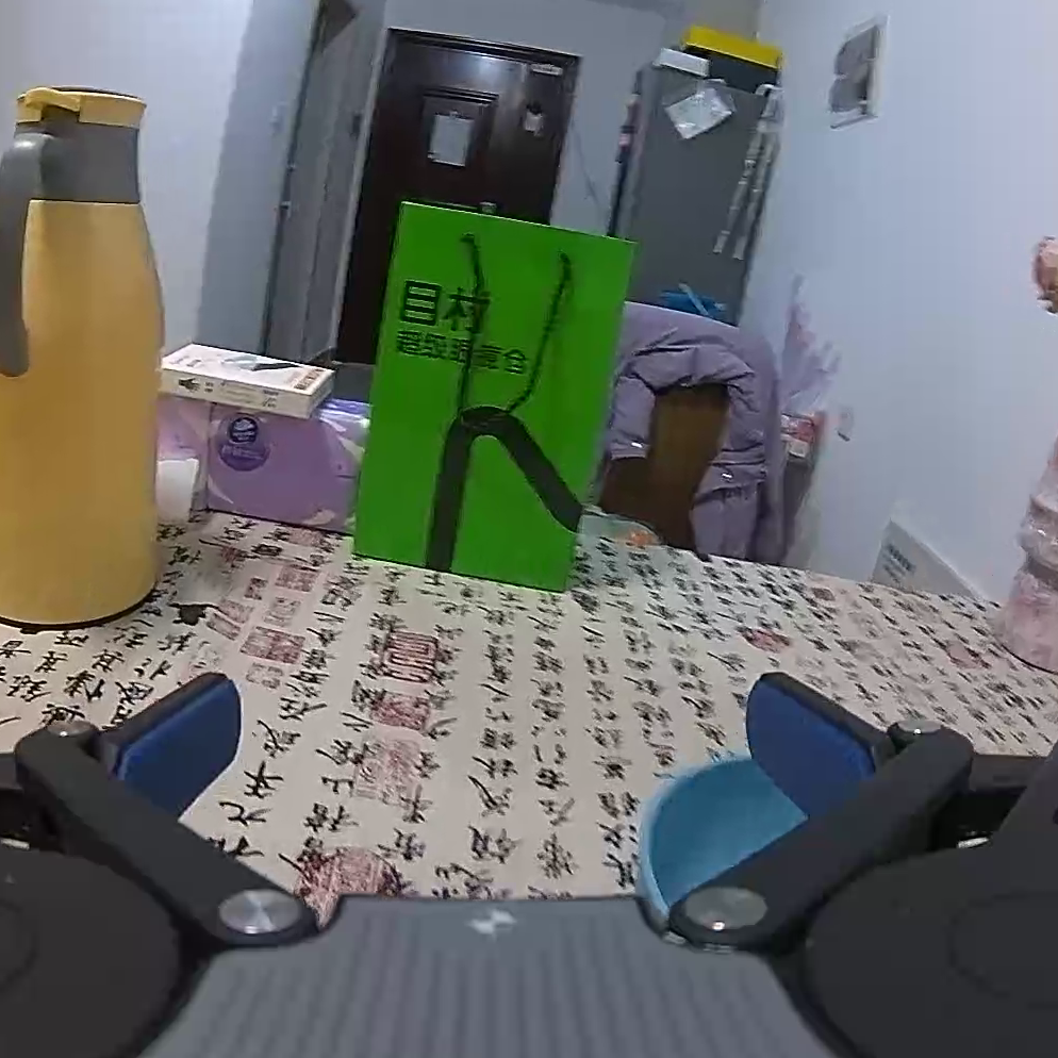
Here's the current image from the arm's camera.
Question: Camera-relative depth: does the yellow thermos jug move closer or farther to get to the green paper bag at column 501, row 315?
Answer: farther

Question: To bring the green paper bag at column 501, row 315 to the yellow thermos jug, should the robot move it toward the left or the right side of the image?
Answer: left

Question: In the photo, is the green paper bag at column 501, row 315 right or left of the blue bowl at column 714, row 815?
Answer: left

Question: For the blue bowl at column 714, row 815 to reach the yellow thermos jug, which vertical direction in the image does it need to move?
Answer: up

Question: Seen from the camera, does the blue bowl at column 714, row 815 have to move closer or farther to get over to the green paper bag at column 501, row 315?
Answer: farther

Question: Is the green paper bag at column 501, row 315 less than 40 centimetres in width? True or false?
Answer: True.

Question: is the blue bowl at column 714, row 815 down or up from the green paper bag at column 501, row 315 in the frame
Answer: down

